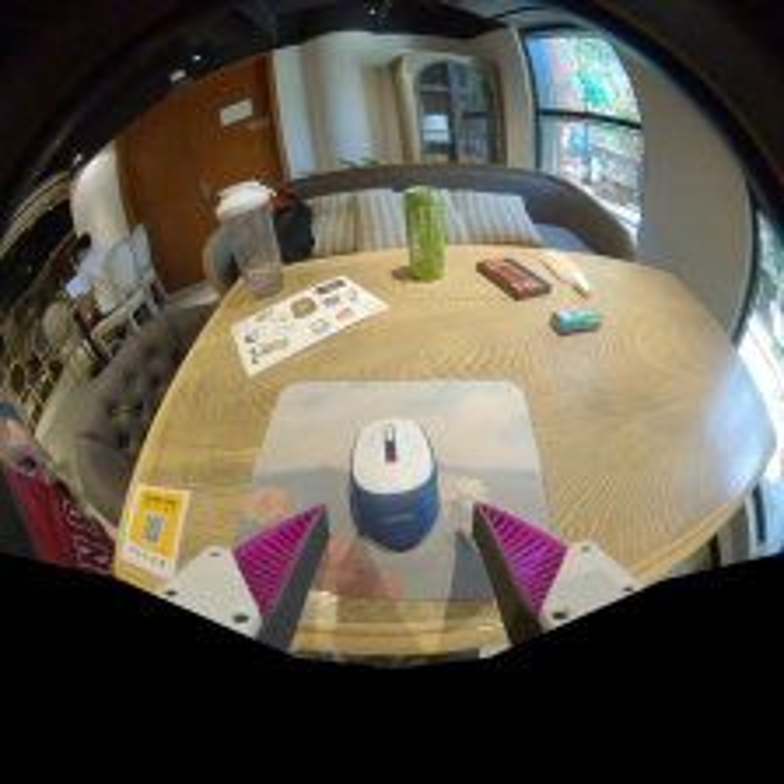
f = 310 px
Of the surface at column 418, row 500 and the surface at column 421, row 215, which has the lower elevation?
The surface at column 418, row 500
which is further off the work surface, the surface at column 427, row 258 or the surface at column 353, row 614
The surface at column 427, row 258
